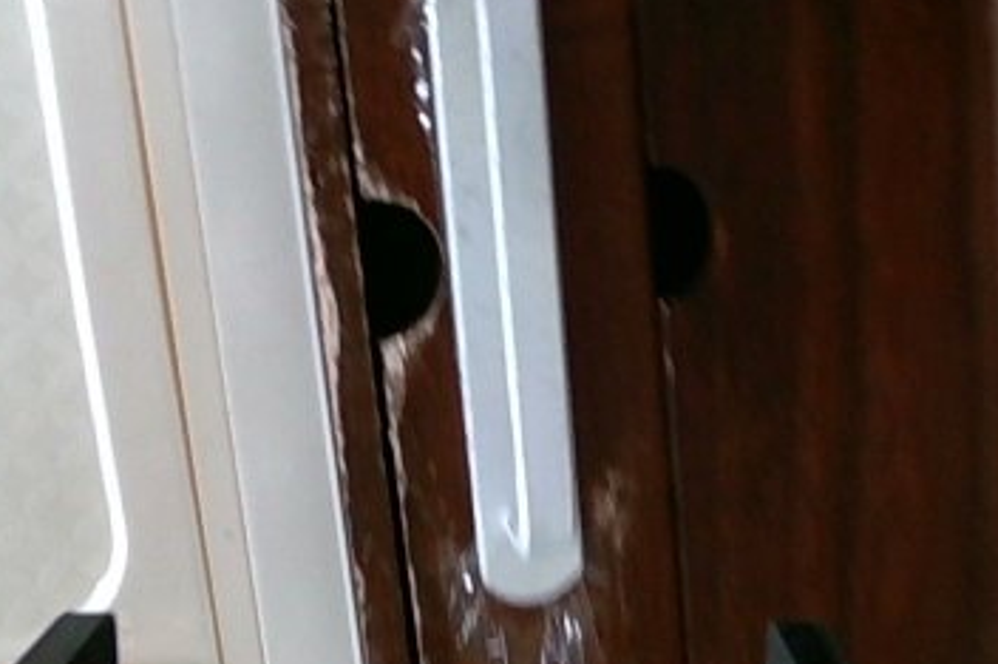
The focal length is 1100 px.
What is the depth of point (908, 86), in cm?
33.3
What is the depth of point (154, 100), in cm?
30.0
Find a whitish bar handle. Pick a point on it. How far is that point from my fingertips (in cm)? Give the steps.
Where the fingertips would meet: at (434, 575), depth ≈ 16.3 cm
Whitish bar handle: at (500, 222), depth ≈ 30.0 cm
Forward = object depth − fingertip depth = 30.0 − 16.3 = 13.7 cm
Right of the fingertips ≈ 0.8 cm
Down from the fingertips ≈ -5.2 cm
Total distance = √(forward² + right² + down²) = √(13.7² + 0.8² + (-5.2)²) = 14.7 cm
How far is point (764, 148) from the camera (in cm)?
32.6
